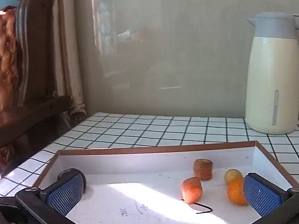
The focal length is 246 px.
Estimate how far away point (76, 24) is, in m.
0.682
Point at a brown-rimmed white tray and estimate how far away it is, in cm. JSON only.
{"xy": [158, 150], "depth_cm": 37.5}
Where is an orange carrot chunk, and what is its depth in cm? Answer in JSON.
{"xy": [192, 189], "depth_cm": 30.2}
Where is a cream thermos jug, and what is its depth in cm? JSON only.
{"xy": [273, 76], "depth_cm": 47.1}
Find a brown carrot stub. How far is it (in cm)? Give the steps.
Position in the image: (202, 169)
Opposite edges: (203, 159), (203, 181)
Size in the image = 181 - 159 = 22 px
Real size: about 3.3 cm
Depth = focal length * real size / size in the image = 246 * 3.3 / 22 = 36.9 cm
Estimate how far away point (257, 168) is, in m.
0.366
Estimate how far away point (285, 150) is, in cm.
43.4
